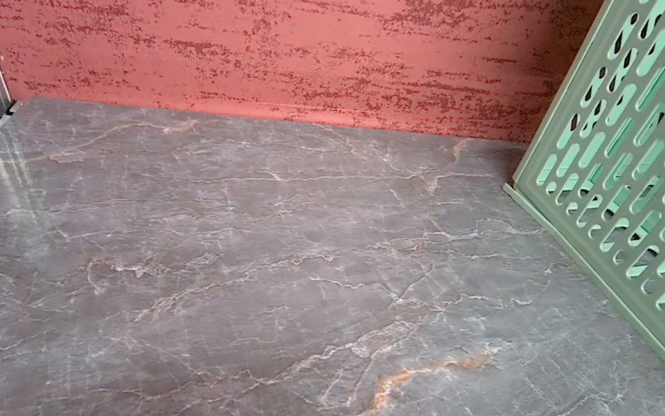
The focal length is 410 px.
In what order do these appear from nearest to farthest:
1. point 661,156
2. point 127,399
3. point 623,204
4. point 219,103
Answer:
point 127,399
point 661,156
point 623,204
point 219,103

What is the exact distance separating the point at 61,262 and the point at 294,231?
156 mm

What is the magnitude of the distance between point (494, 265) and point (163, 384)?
23.7 centimetres

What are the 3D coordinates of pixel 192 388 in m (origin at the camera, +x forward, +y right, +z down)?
(0.203, -0.073, 0.088)

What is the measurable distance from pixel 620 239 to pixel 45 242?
1.263 feet

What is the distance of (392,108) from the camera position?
464mm

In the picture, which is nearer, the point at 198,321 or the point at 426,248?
the point at 198,321

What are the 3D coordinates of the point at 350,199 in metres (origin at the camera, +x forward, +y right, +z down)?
(0.345, 0.012, -0.006)

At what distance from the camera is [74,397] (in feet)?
0.619

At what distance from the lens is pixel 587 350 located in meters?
0.270

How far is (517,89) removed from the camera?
46.5cm

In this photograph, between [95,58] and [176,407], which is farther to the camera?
[95,58]

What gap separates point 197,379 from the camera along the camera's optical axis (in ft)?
0.681

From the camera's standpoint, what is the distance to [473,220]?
351mm

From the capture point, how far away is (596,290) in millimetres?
311

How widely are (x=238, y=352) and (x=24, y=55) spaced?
0.371m

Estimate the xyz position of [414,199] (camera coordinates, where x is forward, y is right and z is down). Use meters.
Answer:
(0.359, 0.067, -0.006)

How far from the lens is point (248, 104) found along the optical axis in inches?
17.54

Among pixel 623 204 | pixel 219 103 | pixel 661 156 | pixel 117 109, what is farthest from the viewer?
pixel 219 103

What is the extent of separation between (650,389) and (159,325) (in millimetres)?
288

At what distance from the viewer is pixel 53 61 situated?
1.298 ft

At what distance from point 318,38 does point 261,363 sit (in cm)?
30.2

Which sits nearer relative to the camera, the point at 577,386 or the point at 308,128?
the point at 577,386
